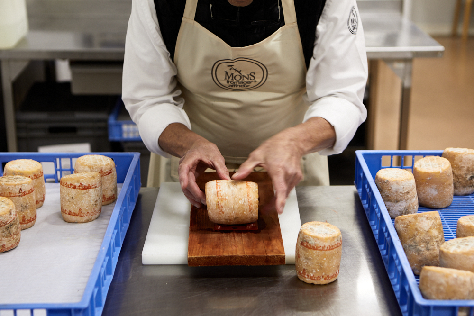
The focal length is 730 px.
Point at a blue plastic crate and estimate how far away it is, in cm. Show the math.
Pixel: (122, 126)
Endpoints: (113, 106), (130, 141)
Apparent size = sqrt((130 - 113)**2 + (141 - 106)**2) = 39 px
True size ~ 13.3 cm
Depth = focal length * true size / apparent size = 730 * 13.3 / 39 = 248.9 cm
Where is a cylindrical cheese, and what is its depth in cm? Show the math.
Pixel: (318, 252)
Endpoints: (316, 284), (321, 221)
Apparent size = sqrt((321 - 316)**2 + (284 - 221)**2) = 63 px
True size ~ 12.1 cm
Depth = focal length * true size / apparent size = 730 * 12.1 / 63 = 140.2 cm
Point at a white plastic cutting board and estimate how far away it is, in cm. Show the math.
Pixel: (177, 228)
Endpoints: (149, 229), (299, 225)
Apparent size = sqrt((299 - 149)**2 + (229 - 225)**2) = 150 px
True size ~ 32.3 cm
Depth = focal length * true size / apparent size = 730 * 32.3 / 150 = 157.2 cm
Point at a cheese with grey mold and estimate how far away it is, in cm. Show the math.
Pixel: (421, 238)
Endpoints: (417, 212), (419, 274)
Apparent size = sqrt((419 - 417)**2 + (274 - 212)**2) = 62 px
True size ~ 12.1 cm
Depth = focal length * true size / apparent size = 730 * 12.1 / 62 = 142.5 cm
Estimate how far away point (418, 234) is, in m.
1.445
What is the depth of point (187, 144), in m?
1.656
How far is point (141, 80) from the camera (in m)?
1.750
